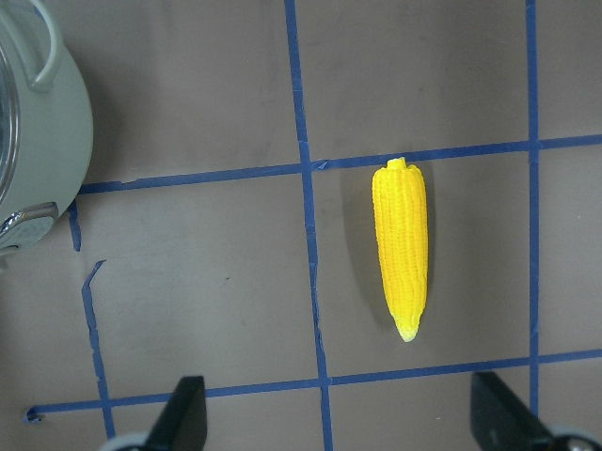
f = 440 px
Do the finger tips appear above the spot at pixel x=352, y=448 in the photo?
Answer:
yes
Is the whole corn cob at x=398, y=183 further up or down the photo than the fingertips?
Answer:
up
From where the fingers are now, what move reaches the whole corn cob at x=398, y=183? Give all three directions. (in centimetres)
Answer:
7.5 centimeters right, then 7.2 centimeters up, then 25.9 centimeters forward
